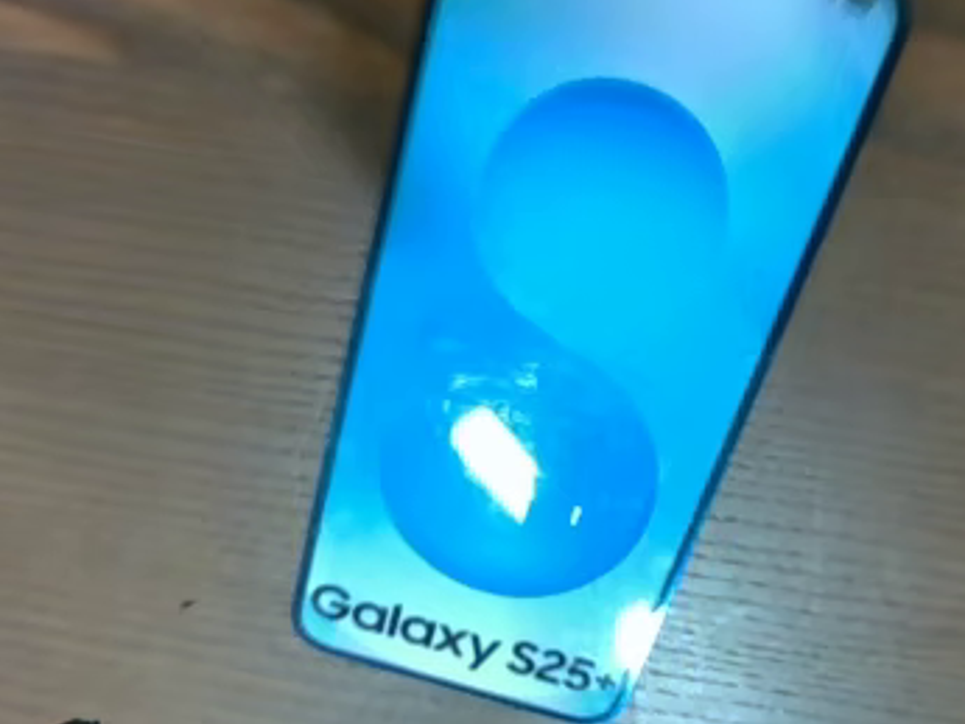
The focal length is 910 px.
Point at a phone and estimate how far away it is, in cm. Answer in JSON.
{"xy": [650, 82], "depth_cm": 15.1}
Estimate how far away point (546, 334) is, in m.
0.169
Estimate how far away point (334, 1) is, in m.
0.156
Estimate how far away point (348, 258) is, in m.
0.175
